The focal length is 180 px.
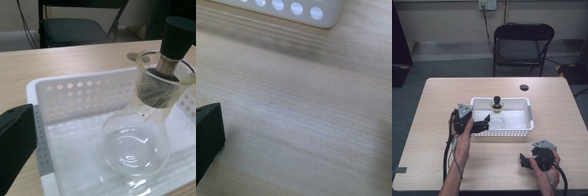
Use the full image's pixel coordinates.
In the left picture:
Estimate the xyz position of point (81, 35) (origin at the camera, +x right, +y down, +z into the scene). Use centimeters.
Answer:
(-9.5, -35.6, 101.2)

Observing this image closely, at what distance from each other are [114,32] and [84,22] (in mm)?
227

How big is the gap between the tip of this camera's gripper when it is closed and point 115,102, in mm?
190

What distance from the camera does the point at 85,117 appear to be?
0.284 metres

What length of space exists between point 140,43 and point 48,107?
14.88 inches

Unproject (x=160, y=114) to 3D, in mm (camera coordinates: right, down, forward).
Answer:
(60, 16, 167)

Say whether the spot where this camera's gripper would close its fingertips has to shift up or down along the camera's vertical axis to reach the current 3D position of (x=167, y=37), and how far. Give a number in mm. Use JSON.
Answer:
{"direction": "up", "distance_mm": 53}

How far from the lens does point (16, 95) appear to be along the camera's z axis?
30.7 cm

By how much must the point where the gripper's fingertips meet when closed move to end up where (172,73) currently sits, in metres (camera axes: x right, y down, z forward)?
(0.051, -0.029, 0.035)

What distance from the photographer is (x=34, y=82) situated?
0.721 feet

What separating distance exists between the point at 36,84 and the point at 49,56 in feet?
0.680

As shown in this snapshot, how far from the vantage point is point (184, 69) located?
154 millimetres

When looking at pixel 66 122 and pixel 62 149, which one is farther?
pixel 66 122

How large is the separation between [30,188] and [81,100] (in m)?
0.129

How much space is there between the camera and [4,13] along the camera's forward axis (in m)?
1.253

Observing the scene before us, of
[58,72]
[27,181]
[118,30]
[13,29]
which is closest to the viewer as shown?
[27,181]

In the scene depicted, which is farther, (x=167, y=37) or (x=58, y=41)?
(x=58, y=41)

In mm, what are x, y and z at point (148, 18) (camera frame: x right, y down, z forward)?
(542, -859, 1891)

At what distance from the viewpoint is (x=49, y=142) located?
244 mm

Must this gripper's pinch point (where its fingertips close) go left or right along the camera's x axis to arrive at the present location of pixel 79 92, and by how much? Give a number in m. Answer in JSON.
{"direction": "left", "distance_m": 0.039}

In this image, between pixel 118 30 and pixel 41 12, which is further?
pixel 118 30

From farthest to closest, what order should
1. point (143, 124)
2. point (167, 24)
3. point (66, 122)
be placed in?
point (66, 122) → point (143, 124) → point (167, 24)

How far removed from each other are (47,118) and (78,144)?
60mm

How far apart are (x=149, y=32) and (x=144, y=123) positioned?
6.529 feet

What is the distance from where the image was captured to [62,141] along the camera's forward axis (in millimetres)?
247

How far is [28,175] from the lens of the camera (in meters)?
0.213

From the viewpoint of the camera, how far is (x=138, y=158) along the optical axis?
0.642ft
